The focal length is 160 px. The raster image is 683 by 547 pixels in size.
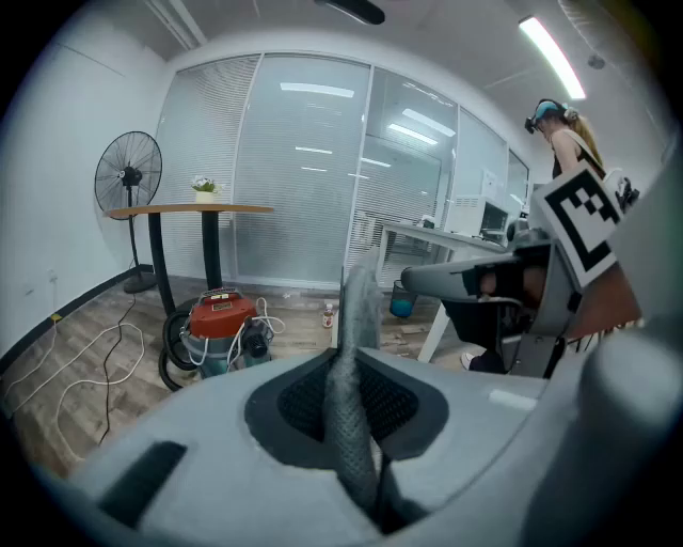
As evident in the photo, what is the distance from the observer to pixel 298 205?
1.345 meters

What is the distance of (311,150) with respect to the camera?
1.193 meters

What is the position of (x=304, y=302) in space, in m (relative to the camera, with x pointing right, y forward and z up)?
(-0.316, 1.337, -0.285)

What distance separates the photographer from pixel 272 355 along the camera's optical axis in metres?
0.779

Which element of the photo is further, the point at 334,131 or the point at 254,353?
the point at 334,131

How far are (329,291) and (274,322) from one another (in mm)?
681

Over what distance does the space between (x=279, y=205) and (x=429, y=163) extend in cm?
156.6

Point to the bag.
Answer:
(358, 310)

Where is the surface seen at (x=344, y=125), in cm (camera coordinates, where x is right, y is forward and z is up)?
(2.2, 115.0, 128.2)

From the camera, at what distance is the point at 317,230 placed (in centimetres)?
144.6

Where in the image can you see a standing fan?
(128, 176)

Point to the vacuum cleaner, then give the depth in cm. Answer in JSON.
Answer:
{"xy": [222, 322], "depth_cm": 38.4}

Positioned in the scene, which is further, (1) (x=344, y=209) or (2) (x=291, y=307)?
(1) (x=344, y=209)

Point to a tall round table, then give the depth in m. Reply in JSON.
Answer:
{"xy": [211, 246], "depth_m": 0.675}

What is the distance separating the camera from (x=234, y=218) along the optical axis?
50.47 inches

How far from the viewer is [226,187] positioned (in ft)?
3.830

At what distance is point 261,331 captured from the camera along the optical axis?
51.8cm

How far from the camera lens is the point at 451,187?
1471 millimetres

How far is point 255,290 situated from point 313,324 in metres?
0.713

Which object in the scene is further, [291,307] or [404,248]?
[404,248]

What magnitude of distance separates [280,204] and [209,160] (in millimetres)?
822
